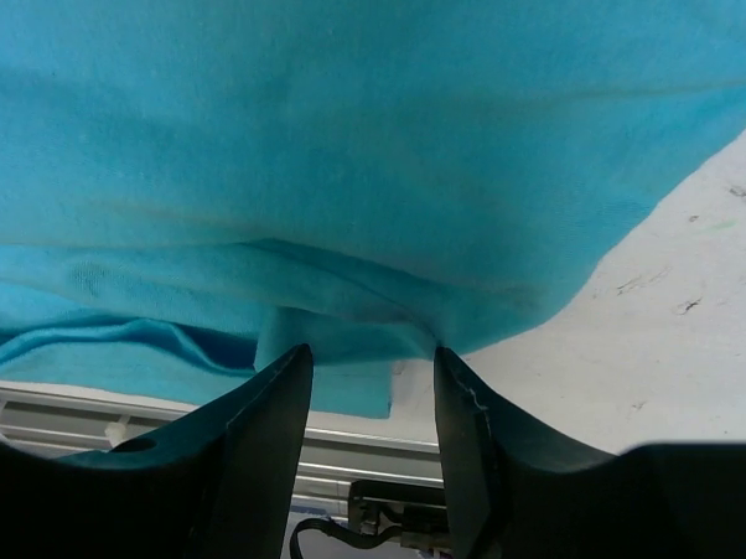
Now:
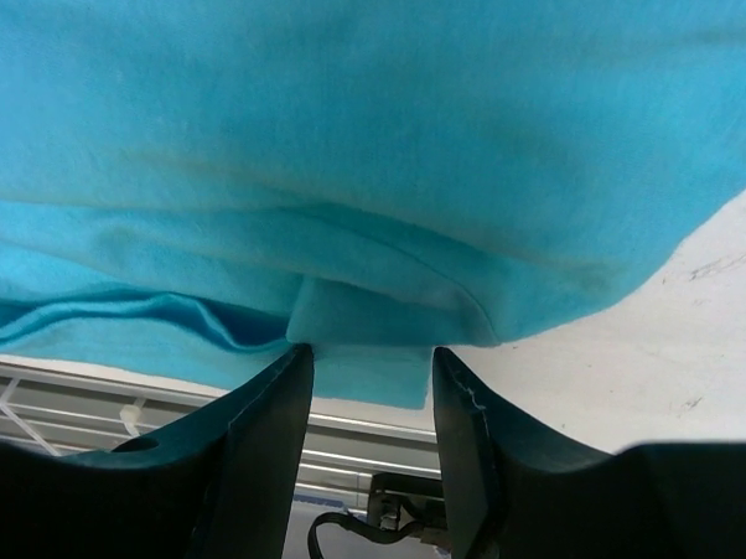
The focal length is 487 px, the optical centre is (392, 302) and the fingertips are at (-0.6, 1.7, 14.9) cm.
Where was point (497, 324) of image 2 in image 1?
[443, 341]
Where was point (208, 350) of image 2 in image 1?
[185, 369]
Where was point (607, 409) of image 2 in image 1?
[561, 413]
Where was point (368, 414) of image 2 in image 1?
[341, 425]
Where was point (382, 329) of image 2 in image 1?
[342, 347]
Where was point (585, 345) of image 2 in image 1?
[532, 356]
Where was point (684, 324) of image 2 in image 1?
[619, 334]
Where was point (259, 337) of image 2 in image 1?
[231, 358]
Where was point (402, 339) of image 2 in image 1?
[362, 356]
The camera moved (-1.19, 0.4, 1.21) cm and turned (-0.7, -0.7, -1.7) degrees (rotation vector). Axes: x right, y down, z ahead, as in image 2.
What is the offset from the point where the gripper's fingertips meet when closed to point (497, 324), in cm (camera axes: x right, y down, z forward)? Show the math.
In image 1: (443, 341)
Lens distortion: small
Without the rotation = (443, 341) rotated by (0.7, 0.7, 1.7) degrees = (448, 337)
Parallax in x = 448 - 497 = -49 px
Pixels from centre = 448 - 392 = 56 px
Depth = (focal length * move right - pixels from centre * move ahead) / parallax = (487 * (-1.19) - 56 * 1.21) / (-49) = (-579.53 - 67.76) / (-49) = -647.29 / (-49) = 13.2 cm
Right of the camera = (x - centre x) * depth / focal length = (497 - 392) * 13.2 / 487 = 2.8 cm
Down from the camera = (y - centre y) * depth / focal length = (324 - 302) * 13.2 / 487 = 0.6 cm
Offset = (right, down, depth) - fingertips = (2.8, 0.6, 13.2) - (-0.6, 1.7, 14.9) = (3.4, -1.1, -1.7) cm
Is that point where the fingertips would close? no
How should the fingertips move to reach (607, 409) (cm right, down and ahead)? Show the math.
In image 1: (561, 413)
Lens distortion: small
Without the rotation = (561, 413) rotated by (0.7, 0.7, 1.7) degrees = (564, 412)
Parallax in x = 564 - 607 = -43 px
Pixels from centre = 564 - 392 = 172 px
Depth = (focal length * move right - pixels from centre * move ahead) / parallax = (487 * (-1.19) - 172 * 1.21) / (-43) = (-579.53 - 208.12) / (-43) = -787.65 / (-43) = 18.3 cm
Right of the camera = (x - centre x) * depth / focal length = (607 - 392) * 18.3 / 487 = 8.1 cm
Down from the camera = (y - centre y) * depth / focal length = (409 - 302) * 18.3 / 487 = 4.0 cm
Offset = (right, down, depth) - fingertips = (8.1, 4.0, 18.3) - (-0.6, 1.7, 14.9) = (8.7, 2.3, 3.4) cm
Is that point where the fingertips would close? no
